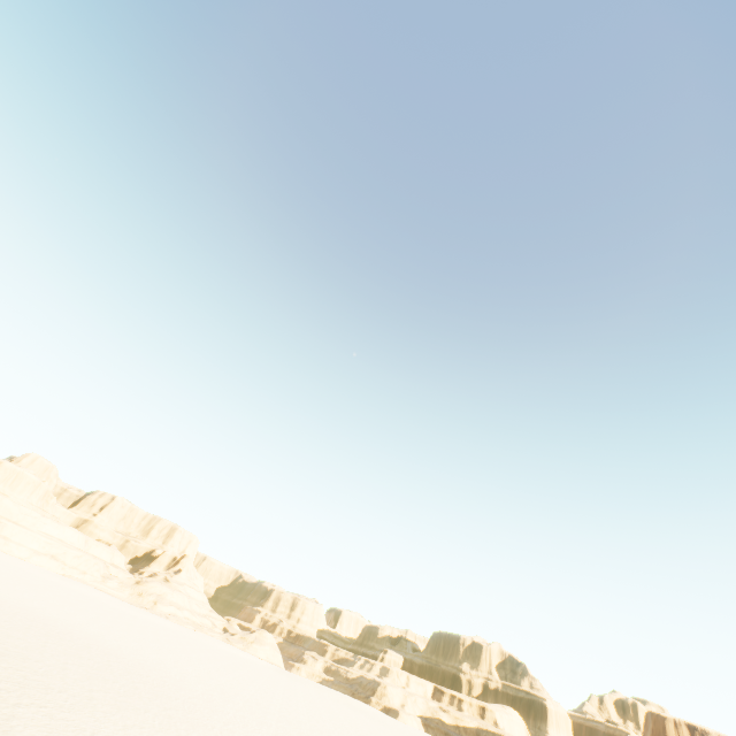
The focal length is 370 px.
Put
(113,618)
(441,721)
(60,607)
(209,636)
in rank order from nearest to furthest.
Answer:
(60,607) → (113,618) → (441,721) → (209,636)

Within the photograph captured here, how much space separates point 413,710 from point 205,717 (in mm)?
73691

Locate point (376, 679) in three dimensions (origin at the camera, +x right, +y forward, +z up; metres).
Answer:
(1.83, 77.88, -65.83)

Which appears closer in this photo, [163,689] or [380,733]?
[163,689]

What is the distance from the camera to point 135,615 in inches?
2324

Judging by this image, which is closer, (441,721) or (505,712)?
(441,721)

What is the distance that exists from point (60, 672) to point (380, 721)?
61.5m

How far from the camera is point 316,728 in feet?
94.9

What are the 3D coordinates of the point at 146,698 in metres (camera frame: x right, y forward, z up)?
(-10.45, 17.38, -15.61)

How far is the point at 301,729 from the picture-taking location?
25938mm

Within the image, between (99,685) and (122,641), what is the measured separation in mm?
18510

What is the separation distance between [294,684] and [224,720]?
52.4 meters

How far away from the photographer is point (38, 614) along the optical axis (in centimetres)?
2620

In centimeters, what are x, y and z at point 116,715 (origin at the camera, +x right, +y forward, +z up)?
(-931, 1363, -1289)

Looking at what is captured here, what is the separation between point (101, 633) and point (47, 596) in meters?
13.9

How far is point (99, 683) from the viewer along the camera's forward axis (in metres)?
16.5

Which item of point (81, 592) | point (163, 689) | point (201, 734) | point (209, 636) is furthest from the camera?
point (209, 636)

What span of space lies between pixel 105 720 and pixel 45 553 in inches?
3366

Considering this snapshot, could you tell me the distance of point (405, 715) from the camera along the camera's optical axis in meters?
67.0

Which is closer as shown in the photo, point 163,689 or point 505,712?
point 163,689

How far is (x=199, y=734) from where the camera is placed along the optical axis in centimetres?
1558

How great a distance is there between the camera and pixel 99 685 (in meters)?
16.2

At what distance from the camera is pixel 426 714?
234ft
